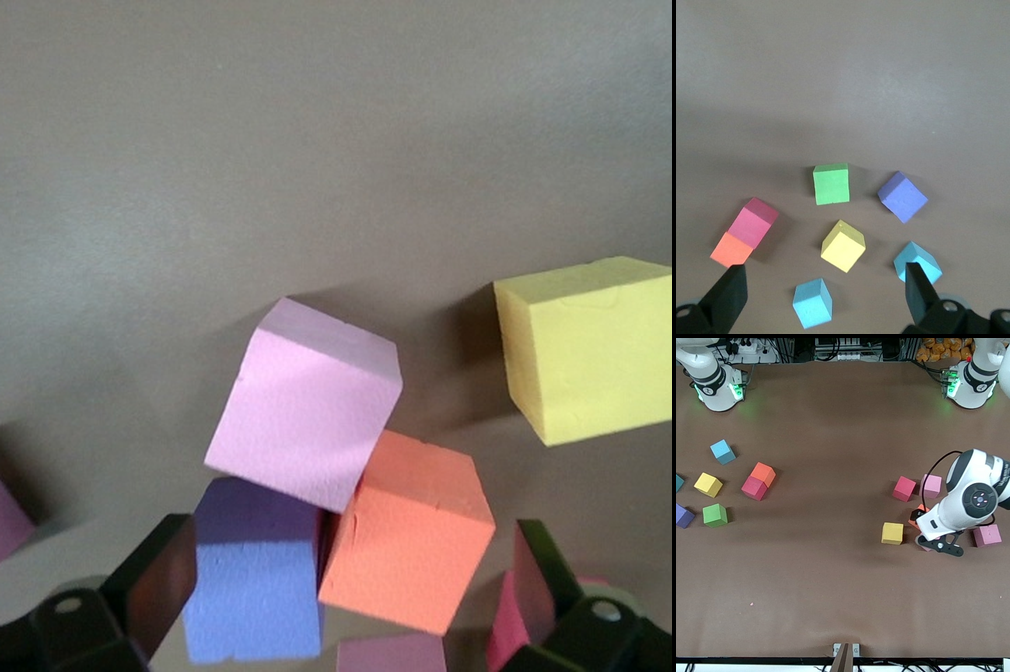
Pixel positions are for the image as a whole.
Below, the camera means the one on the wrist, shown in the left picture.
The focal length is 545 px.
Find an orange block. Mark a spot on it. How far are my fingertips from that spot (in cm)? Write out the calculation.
Where the fingertips would meet: at (355, 547), depth: about 16.4 cm
Orange block: at (408, 532), depth: about 22.6 cm
Forward = object depth - fingertip depth = 22.6 - 16.4 = 6.2 cm
Right of the fingertips: about 1.8 cm
Down from the fingertips: about 1.7 cm
Total distance = sqrt(forward^2 + right^2 + down^2) = sqrt(6.2^2 + 1.8^2 + 1.7^2) = 6.7 cm
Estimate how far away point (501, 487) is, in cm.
29.2
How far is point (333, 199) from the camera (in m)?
0.249
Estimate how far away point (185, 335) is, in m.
0.262
